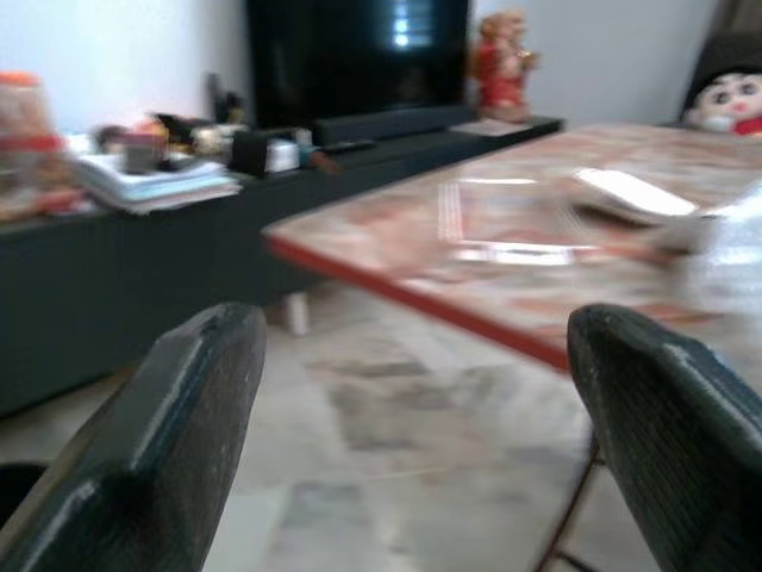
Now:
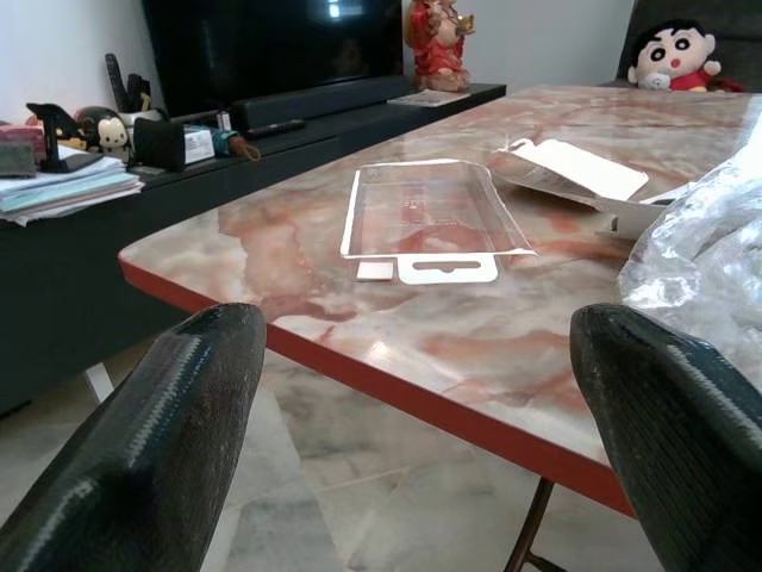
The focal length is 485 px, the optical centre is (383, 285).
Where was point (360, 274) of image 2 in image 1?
[460, 256]
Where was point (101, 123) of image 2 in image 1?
[203, 132]
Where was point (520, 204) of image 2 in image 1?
[585, 218]
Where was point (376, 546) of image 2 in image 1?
[415, 533]
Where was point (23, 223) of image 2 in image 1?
[141, 211]
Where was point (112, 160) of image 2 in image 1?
[217, 165]
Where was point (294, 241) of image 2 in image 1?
[403, 231]
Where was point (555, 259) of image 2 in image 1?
[613, 258]
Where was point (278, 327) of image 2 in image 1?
[406, 285]
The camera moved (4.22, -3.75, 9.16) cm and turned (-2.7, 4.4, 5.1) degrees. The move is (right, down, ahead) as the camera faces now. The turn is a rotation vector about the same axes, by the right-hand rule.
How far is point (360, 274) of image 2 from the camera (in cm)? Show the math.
Same point in image 1: (460, 256)
Lens distortion: small
With the camera's turn undone = (460, 256) rotated by (2.7, -4.4, -5.1) degrees = (419, 228)
Parallax in x = 419 - 360 = 59 px
Pixels from centre = 419 - 383 = 36 px
Depth = (focal length · move right - pixels from centre · move ahead) / parallax = (485 · 4.22 - 36 · 9.16) / 59 = (2046.7 - 329.76) / 59 = 1716.94 / 59 = 29.1 cm
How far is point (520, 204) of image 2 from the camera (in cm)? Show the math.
Same point in image 1: (585, 218)
Lens distortion: small
With the camera's turn undone = (585, 218) rotated by (2.7, -4.4, -5.1) degrees = (537, 181)
Parallax in y = 181 - 204 = -23 px
Pixels from centre = 181 - 285 = -104 px
Depth = (focal length · move down - pixels from centre · move ahead) / parallax = (485 · (-3.75) - (-104) · 9.16) / (-23) = (-1818.75 - (-952.64)) / (-23) = -866.11 / (-23) = 37.7 cm
